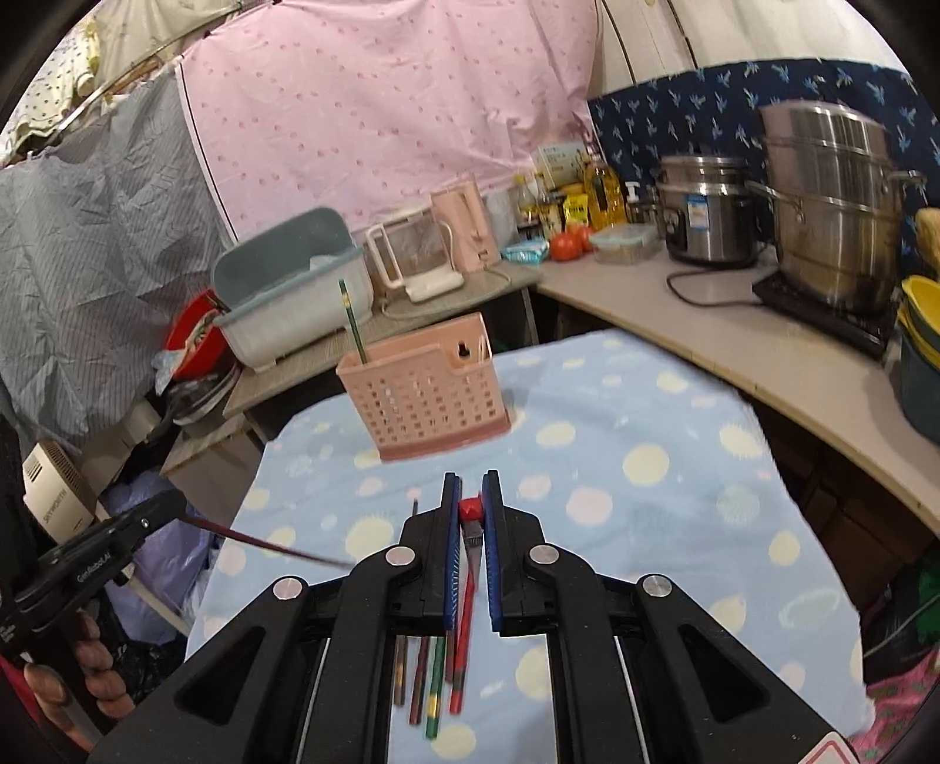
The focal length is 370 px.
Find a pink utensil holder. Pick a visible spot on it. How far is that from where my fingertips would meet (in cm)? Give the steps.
Where the fingertips would meet: at (475, 496), depth ≈ 12.9 cm
Pink utensil holder: at (426, 394), depth ≈ 43.3 cm
Forward = object depth − fingertip depth = 43.3 − 12.9 = 30.4 cm
Right of the fingertips ≈ -5.7 cm
Down from the fingertips ≈ -3.8 cm
Distance = √(forward² + right² + down²) = √(30.4² + (-5.7)² + (-3.8)²) = 31.2 cm
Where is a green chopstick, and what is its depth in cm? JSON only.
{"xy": [439, 683], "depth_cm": 22.2}
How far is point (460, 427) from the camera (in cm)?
46.4
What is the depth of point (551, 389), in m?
0.522
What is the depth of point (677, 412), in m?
0.403
